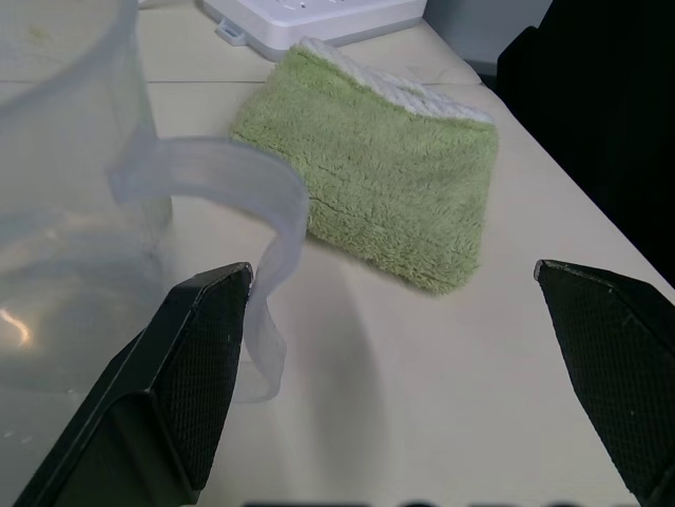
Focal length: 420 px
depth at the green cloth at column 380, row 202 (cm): 18.6
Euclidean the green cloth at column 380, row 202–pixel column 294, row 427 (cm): 10.0
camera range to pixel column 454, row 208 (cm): 20.7
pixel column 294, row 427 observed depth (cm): 13.4
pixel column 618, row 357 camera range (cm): 7.2
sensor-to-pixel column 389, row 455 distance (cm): 13.6
